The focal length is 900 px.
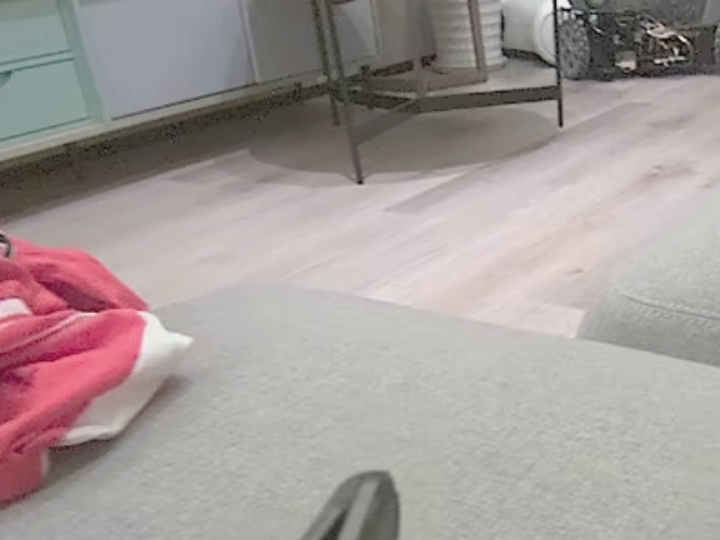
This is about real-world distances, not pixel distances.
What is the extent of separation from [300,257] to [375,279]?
0.222 meters

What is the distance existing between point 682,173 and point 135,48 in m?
1.394

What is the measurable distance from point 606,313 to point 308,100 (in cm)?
277.5

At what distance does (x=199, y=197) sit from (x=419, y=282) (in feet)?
2.937

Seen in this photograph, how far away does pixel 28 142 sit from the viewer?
234.8cm

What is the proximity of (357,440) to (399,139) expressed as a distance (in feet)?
7.774

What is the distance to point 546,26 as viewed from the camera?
3555mm

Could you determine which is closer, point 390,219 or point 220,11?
point 390,219

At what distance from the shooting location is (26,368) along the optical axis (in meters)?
0.456

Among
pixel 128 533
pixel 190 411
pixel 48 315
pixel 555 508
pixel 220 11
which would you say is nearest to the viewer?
pixel 555 508

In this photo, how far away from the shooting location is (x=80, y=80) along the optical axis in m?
2.425

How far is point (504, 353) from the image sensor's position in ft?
1.575

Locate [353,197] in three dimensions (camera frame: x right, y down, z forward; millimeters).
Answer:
(-8, -165, 2209)

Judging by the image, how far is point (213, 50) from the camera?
268.8 cm

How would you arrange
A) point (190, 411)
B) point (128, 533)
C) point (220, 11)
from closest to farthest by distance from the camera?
point (128, 533), point (190, 411), point (220, 11)

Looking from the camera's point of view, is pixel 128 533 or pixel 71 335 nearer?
pixel 128 533

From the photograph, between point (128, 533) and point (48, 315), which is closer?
point (128, 533)

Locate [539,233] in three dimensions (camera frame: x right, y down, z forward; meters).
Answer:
(0.357, -0.077, 1.811)

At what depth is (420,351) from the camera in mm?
497

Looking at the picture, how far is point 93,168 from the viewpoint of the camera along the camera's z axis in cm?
281.4

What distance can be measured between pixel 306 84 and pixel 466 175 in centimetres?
91.5

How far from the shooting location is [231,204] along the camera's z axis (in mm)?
2270

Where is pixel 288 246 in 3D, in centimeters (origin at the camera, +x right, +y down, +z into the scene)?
(-13.8, -4.2, 192.4)
